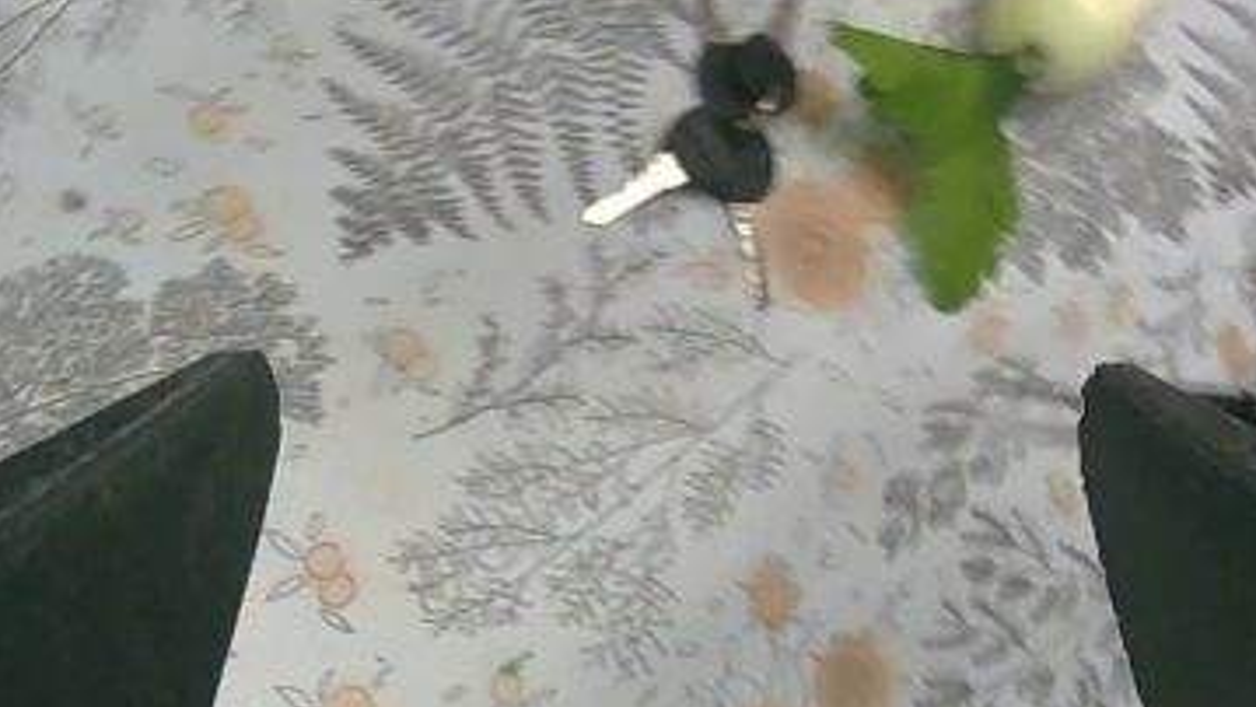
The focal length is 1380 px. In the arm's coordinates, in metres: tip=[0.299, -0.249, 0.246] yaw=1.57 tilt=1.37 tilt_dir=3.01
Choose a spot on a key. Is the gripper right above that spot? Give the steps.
Key: pixel (718, 159)
Going straight down, the gripper lands at: (169, 655)
Gap right in the image ~ 0.141 m
Gap up in the image ~ 0.164 m
Image right, in the arm's axes = (cos(yaw), sin(yaw)) = (cos(1.57), sin(1.57)) = (0.001, 1.000)
Image up, in the arm's axes = (-sin(yaw), cos(yaw)) = (-1.000, 0.001)
Move = gap right * image right + gap up * image up = 0.141 * (0.001, 1.000) + 0.164 * (-1.000, 0.001) = (-0.164, 0.141) m
New position = tip + move = (0.299, -0.249) + (-0.164, 0.141) = (0.135, -0.108) m
Distance to move = sqrt((-0.164)**2 + 0.141**2) = 0.216 m
Lined up (within 0.02 m)? 0.216 >= 0.02, so no
